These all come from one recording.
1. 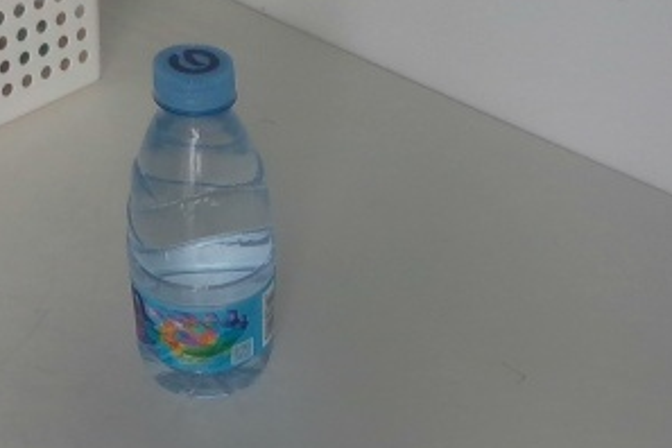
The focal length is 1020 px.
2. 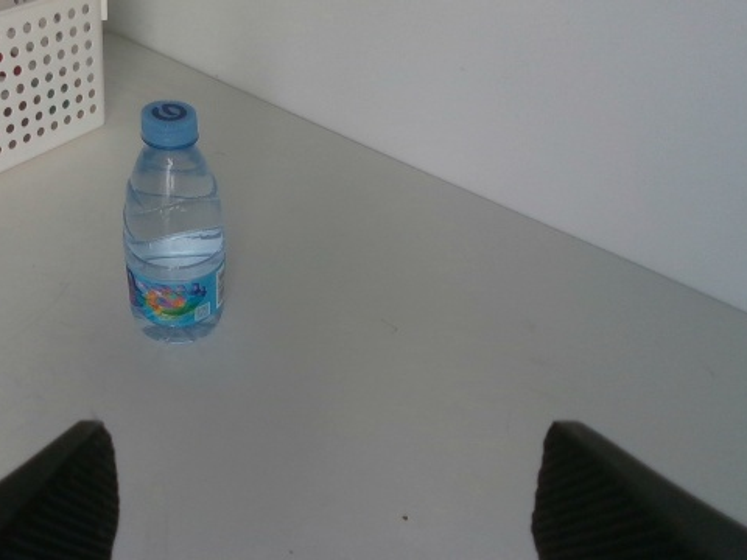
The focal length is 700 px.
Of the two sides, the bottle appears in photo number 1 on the left.
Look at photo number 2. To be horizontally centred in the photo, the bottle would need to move right.
